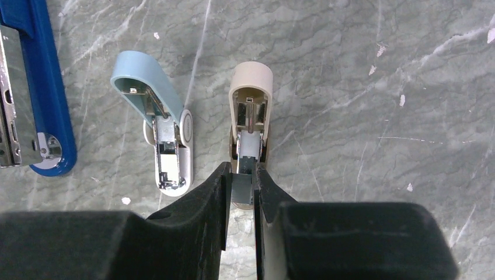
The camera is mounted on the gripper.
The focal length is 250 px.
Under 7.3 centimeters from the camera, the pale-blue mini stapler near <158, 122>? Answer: no
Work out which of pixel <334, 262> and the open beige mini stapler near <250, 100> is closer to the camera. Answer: pixel <334, 262>
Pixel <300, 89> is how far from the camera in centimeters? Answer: 18.8 centimeters
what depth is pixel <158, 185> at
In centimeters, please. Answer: 18.9 centimeters
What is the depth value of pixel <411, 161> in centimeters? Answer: 19.1 centimeters
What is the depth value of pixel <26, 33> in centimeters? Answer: 17.8 centimeters
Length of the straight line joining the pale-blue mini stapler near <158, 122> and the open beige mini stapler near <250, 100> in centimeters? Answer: 8.0 centimeters
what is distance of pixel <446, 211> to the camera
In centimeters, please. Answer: 19.4 centimeters
